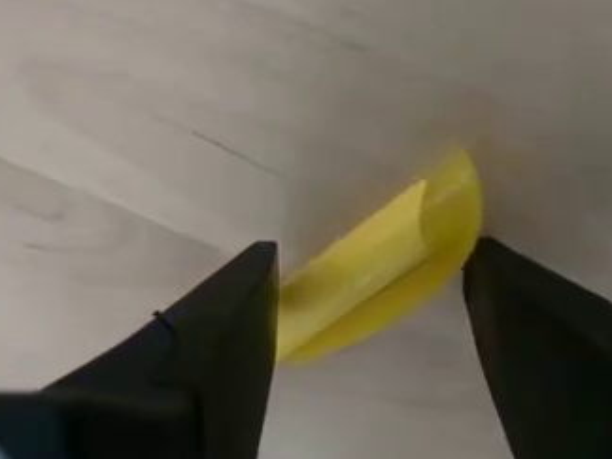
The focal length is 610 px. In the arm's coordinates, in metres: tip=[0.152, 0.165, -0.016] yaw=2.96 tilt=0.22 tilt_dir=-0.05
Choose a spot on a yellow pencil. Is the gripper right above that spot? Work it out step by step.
Yellow pencil: pixel (380, 255)
Where the gripper would land: (372, 263)
Offset right in the picture ≈ 0.002 m
Offset up in the picture ≈ 0.006 m
Picture right, in the arm's axes = (cos(yaw), sin(yaw)) = (cos(2.96), sin(2.96)) = (-0.984, 0.181)
Picture up, in the arm's axes = (-sin(yaw), cos(yaw)) = (-0.181, -0.984)
Move = offset right × picture right + offset up × picture up = 0.002 × (-0.984, 0.181) + 0.006 × (-0.181, -0.984) = (-0.003, -0.006) m
Goal = tip + move = (0.152, 0.165) + (-0.003, -0.006) = (0.149, 0.159) m
Length of the move = √((-0.003)² + (-0.006)²) = 0.007 m
Lined up (within 0.02 m)? 0.007 < 0.02, so yes
